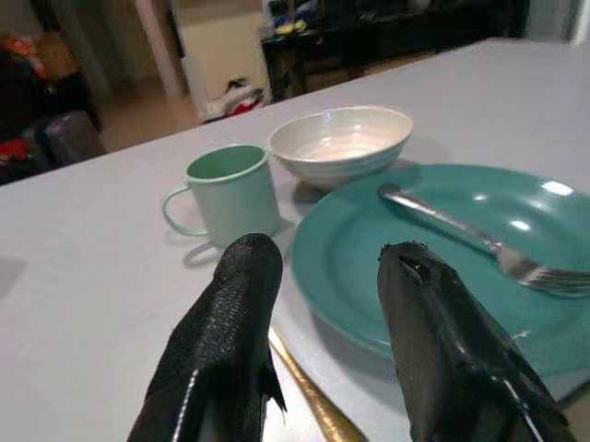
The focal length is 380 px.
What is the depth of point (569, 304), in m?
0.228
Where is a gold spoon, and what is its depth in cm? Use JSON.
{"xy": [336, 427], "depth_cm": 20.3}
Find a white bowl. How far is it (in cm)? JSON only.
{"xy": [330, 147], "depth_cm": 45.7}
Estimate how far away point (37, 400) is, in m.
0.257
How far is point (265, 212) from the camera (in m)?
0.352
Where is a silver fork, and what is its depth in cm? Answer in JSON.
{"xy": [536, 275], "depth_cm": 25.3}
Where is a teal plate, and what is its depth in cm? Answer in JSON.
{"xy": [533, 212], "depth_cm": 29.6}
